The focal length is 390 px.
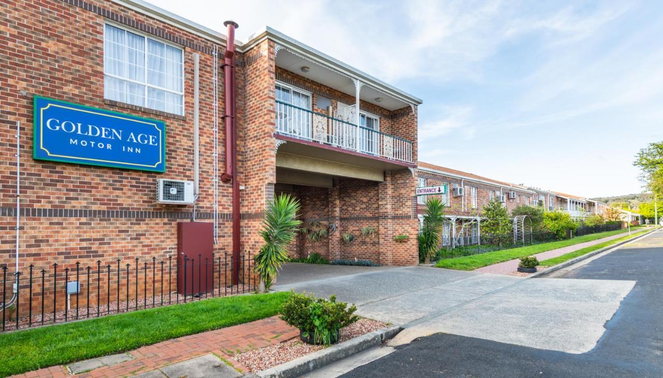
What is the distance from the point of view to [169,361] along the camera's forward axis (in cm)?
476

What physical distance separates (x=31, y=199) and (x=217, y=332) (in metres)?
4.38

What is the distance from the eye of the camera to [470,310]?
7625mm

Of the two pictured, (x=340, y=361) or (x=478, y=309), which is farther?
(x=478, y=309)

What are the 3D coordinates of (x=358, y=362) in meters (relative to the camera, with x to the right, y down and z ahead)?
(0.35, 2.26, 5.07)

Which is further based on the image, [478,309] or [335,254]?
[335,254]

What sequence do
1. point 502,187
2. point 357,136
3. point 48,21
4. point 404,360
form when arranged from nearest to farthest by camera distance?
1. point 404,360
2. point 48,21
3. point 357,136
4. point 502,187

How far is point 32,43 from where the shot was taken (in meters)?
7.26

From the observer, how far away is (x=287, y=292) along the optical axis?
880 cm

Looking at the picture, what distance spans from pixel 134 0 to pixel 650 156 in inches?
2233

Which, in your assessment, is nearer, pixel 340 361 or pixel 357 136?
pixel 340 361

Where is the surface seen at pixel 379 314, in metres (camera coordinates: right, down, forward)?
(0.89, 2.32, 7.19)

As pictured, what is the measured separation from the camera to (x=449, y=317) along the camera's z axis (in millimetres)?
7102

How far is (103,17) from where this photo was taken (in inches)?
324

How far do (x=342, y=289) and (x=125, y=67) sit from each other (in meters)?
7.19

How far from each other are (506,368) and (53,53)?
9273 mm

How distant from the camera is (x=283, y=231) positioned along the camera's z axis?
909 cm

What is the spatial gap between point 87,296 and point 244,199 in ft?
13.7

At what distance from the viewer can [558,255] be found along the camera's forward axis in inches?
695

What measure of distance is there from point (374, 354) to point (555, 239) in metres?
27.8

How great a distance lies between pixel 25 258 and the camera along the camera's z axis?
6.95 m

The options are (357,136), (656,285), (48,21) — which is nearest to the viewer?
(48,21)

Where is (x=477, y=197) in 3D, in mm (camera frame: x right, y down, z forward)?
(11281, 681, 30062)
